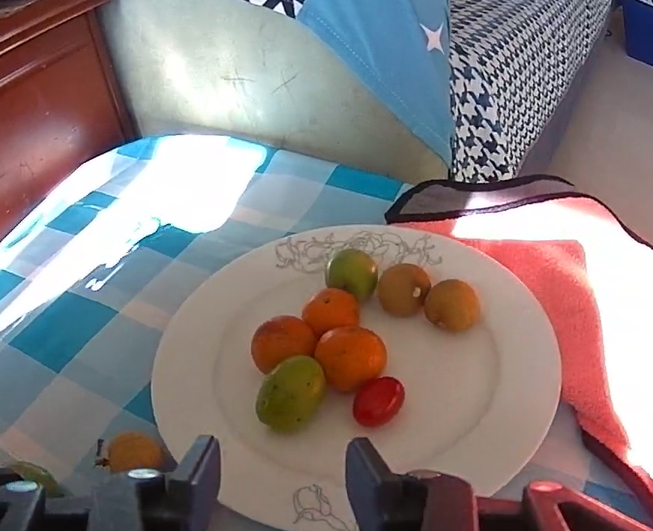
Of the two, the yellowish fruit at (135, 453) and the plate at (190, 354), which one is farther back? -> Looks like the plate.
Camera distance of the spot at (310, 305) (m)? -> 0.281 m or so.
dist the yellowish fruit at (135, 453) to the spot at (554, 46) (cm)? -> The distance is about 81.6 cm.
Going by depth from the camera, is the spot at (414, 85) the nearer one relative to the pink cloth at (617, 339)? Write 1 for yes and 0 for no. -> 0
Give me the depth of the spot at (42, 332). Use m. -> The camera is 0.325 m from the spot at (42, 332).
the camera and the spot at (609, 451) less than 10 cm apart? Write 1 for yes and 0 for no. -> 0
